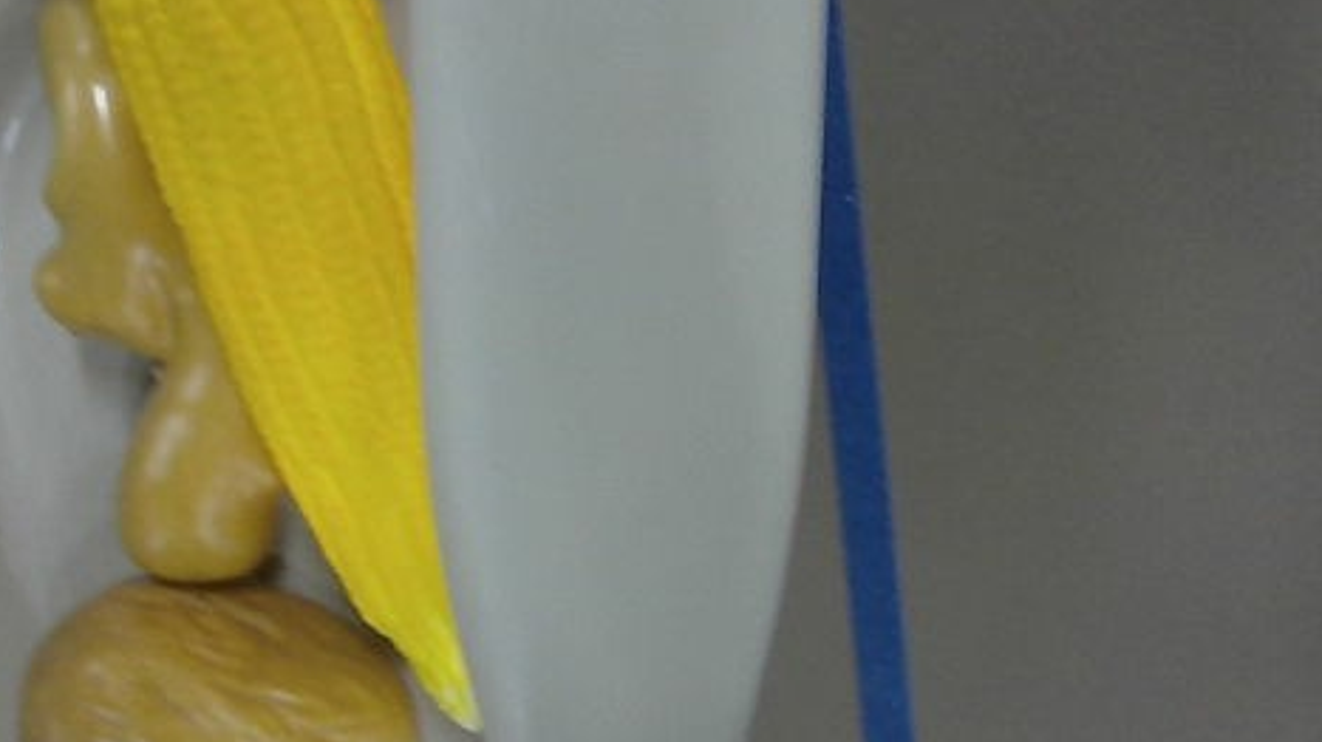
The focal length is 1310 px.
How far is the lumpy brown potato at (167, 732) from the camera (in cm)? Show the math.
Actual size: about 7.3 cm
Edge pixels: (24, 732), (414, 732)
Apparent size = 414 - 24 = 390 px
Distance = focal length * actual size / apparent size = 1310 * 7.3 / 390 = 24.5 cm
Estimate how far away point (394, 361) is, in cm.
22.8
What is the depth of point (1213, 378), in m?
0.235
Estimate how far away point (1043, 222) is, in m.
0.240
